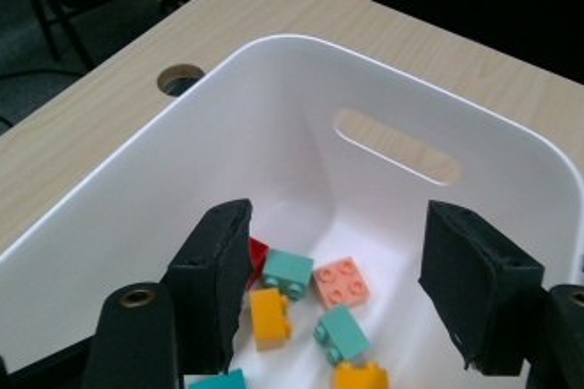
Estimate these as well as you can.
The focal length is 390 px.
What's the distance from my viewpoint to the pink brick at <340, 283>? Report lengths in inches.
10.6
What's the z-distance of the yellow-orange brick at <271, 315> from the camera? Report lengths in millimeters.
240
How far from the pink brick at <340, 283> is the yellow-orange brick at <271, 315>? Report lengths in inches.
2.2
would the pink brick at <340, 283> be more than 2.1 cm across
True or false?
true
